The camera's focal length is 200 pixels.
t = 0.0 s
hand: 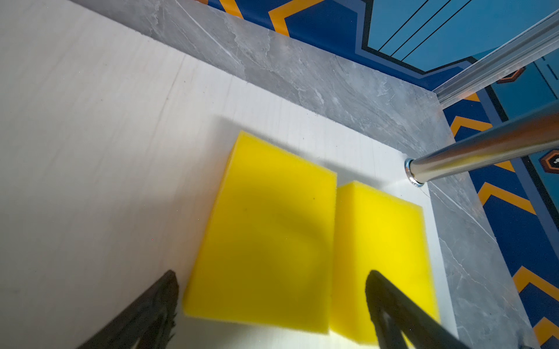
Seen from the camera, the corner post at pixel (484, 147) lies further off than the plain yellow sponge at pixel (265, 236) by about six centimetres.
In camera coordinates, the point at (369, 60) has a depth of forty-one centimetres.
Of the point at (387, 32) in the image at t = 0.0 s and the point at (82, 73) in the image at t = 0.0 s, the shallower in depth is the point at (82, 73) in the image at t = 0.0 s.
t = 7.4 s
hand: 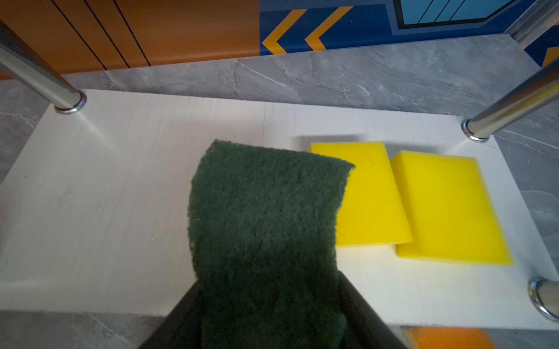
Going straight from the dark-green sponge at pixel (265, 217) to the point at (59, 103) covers twenty-six centimetres.
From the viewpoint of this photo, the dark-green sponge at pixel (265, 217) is eight centimetres away.
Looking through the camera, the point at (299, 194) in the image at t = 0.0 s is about twelve centimetres away.
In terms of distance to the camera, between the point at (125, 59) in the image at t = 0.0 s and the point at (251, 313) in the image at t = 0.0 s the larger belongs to the point at (125, 59) in the image at t = 0.0 s.
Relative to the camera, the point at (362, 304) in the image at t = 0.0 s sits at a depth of eleven centimetres.
